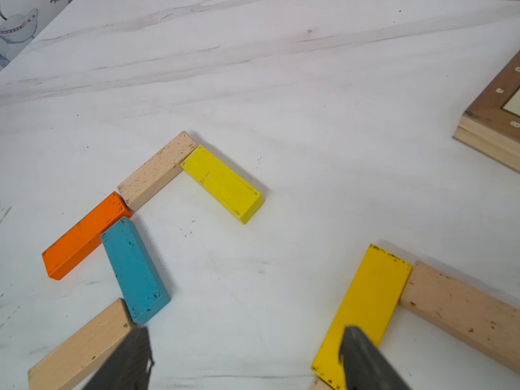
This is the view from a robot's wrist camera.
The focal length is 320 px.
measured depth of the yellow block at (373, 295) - 219 millimetres.
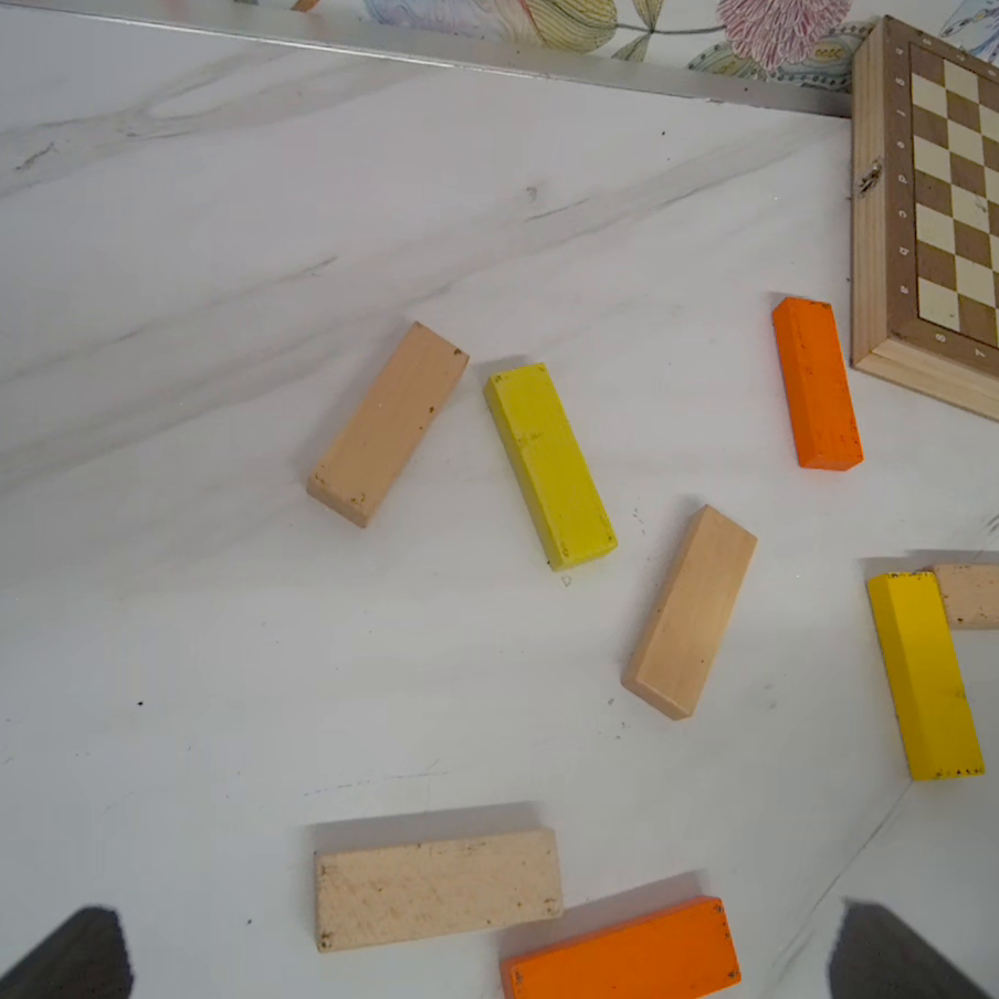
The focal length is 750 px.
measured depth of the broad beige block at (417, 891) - 262 millimetres.
